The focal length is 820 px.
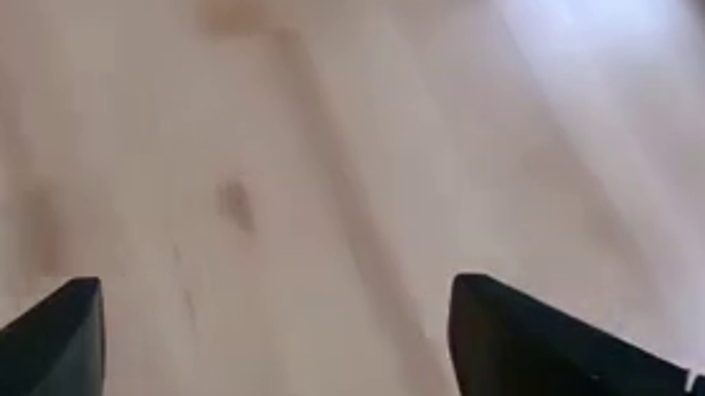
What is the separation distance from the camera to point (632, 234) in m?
0.343

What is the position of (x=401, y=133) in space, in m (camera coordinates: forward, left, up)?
(0.325, -0.018, 0.025)

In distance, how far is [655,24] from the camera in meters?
0.403

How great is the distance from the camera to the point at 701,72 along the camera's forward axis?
1.308 ft

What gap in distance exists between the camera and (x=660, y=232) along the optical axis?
0.348 metres

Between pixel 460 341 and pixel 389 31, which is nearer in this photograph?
pixel 460 341

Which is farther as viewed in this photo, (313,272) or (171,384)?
(313,272)

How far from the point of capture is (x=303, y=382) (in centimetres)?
26.8

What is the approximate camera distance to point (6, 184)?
0.258m

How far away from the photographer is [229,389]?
0.258 meters

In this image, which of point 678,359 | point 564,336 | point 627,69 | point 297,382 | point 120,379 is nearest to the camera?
point 564,336

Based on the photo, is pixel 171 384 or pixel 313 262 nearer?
pixel 171 384

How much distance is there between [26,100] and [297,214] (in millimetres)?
103

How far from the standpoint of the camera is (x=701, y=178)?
0.369m

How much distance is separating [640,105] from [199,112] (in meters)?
0.194

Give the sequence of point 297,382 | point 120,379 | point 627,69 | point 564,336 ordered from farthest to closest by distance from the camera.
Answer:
point 627,69 → point 297,382 → point 120,379 → point 564,336

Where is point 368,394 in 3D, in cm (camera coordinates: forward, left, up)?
(27.4, -0.4, -6.4)

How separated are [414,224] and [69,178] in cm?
12.5

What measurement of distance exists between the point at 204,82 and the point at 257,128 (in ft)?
0.087

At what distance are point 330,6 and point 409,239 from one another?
104 mm

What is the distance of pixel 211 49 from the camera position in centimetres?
31.0

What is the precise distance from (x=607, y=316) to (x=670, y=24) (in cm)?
15.9

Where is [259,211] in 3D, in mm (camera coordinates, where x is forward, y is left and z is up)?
(288, 33, -5)
